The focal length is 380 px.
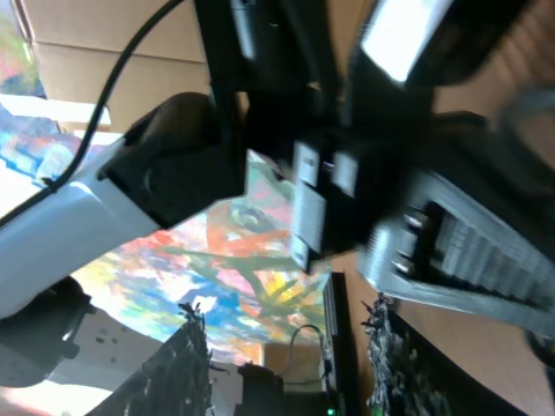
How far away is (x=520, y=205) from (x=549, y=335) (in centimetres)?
4.1

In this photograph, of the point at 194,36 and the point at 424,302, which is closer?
the point at 424,302

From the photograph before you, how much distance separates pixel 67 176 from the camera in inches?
9.85

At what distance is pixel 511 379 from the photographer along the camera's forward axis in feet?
0.727

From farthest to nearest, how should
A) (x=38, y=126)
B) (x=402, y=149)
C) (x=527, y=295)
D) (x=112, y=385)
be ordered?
(x=38, y=126), (x=112, y=385), (x=402, y=149), (x=527, y=295)

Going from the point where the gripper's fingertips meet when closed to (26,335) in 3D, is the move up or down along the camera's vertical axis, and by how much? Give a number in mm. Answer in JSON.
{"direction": "down", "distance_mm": 73}

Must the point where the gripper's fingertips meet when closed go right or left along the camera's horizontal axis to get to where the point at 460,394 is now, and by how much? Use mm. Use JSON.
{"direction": "right", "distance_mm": 29}

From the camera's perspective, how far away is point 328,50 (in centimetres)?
18.7

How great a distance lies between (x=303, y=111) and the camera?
207mm

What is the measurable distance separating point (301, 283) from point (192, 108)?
1.138 metres

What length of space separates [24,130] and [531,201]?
986mm

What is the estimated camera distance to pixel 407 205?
139 mm

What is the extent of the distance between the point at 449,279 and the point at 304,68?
0.124 m

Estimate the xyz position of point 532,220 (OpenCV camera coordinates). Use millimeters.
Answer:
(79, 4, 115)

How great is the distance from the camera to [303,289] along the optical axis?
133.8 cm

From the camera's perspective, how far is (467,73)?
0.452 ft

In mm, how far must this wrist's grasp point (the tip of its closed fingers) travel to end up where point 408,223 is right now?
72

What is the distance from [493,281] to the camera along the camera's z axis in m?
0.124

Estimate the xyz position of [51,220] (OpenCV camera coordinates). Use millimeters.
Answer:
(-148, 8, 244)

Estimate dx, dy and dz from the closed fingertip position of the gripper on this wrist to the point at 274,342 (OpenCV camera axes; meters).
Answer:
(-0.012, 0.563, 1.569)

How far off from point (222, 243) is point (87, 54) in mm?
634

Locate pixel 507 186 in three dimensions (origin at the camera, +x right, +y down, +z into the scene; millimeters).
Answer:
(77, -7, 124)

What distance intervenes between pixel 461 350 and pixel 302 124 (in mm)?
204

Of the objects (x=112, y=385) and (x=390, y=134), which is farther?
(x=112, y=385)

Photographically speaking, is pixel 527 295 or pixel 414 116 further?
pixel 414 116

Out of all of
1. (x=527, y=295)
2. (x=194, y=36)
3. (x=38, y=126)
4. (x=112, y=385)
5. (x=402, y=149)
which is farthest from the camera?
(x=38, y=126)

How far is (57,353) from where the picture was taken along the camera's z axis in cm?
32.9
